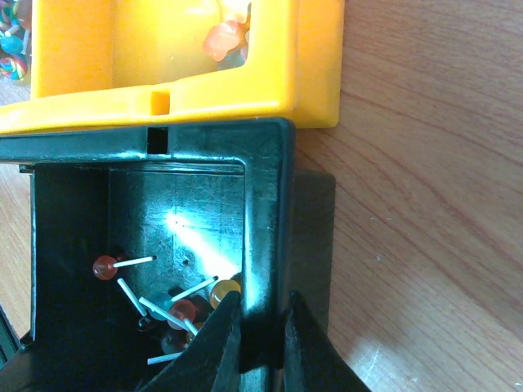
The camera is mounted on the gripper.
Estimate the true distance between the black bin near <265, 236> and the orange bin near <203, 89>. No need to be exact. roughly 0.04 m
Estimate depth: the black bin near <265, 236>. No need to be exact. roughly 0.07 m
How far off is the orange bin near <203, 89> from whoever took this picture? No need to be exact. roughly 0.08 m
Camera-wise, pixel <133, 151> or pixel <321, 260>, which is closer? pixel <133, 151>
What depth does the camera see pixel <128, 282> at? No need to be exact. roughly 0.20 m
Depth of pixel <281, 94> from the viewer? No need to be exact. roughly 0.07 m
